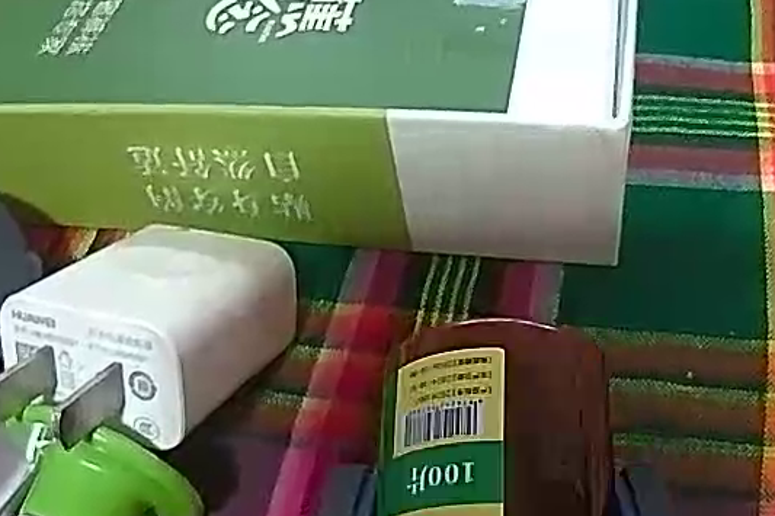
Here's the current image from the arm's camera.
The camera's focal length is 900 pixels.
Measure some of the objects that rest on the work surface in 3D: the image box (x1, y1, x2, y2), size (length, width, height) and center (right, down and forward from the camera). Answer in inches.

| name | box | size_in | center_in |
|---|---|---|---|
| white power adapter | [0, 225, 297, 448] | [1.5, 1.3, 1.5] | [-1.4, 0.5, 5.4] |

